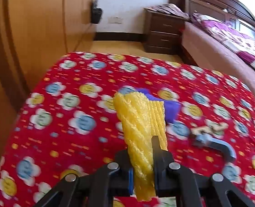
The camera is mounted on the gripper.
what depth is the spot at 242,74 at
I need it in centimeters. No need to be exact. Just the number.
68
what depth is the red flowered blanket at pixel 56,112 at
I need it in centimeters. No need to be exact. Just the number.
21
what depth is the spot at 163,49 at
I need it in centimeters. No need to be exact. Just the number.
158
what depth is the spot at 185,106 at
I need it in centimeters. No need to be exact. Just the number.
24
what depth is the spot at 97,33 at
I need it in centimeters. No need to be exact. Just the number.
170
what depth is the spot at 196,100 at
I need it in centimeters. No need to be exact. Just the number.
25
